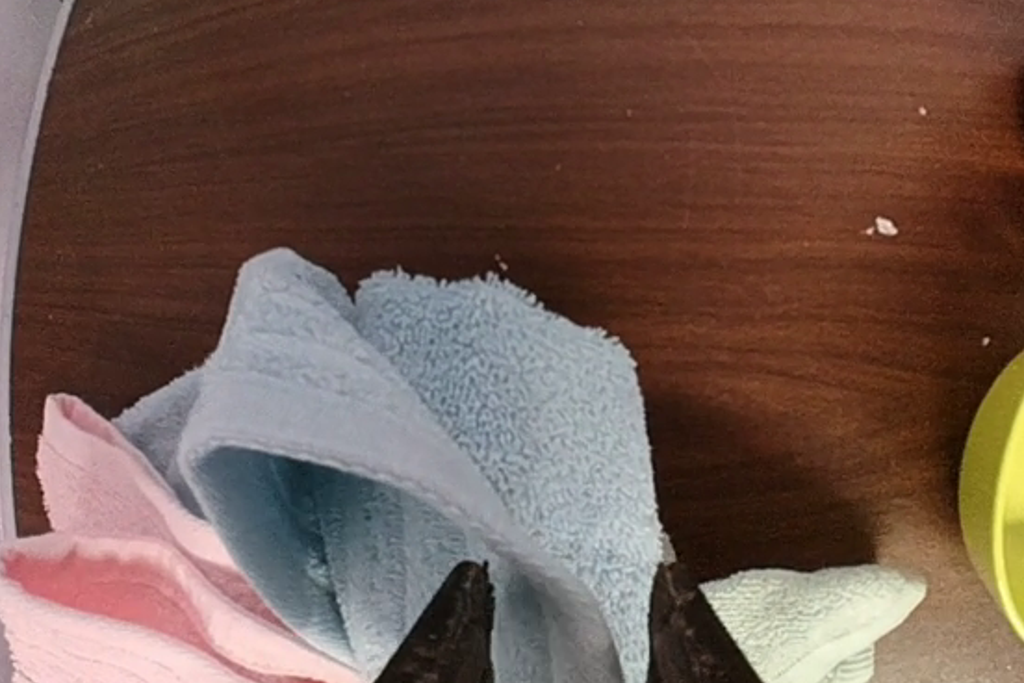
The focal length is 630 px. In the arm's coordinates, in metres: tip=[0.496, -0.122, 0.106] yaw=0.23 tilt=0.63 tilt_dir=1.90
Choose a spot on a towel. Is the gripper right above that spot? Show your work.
Towel: at (485, 437)
Going straight down, the gripper lands at: (576, 552)
Offset right in the image ≈ -0.019 m
Offset up in the image ≈ 0.024 m
Image right, in the arm's axes = (cos(yaw), sin(yaw)) = (cos(0.23), sin(0.23)) = (0.974, 0.228)
Image up, in the arm's axes = (-sin(yaw), cos(yaw)) = (-0.228, 0.974)
Move = offset right × image right + offset up × image up = -0.019 × (0.974, 0.228) + 0.024 × (-0.228, 0.974) = (-0.024, 0.019) m
New position = tip + move = (0.496, -0.122) + (-0.024, 0.019) = (0.472, -0.103) m
Distance to move = √((-0.024)² + 0.019²) = 0.031 m
Lined up (within 0.02 m)? 0.031 ≥ 0.02, so no
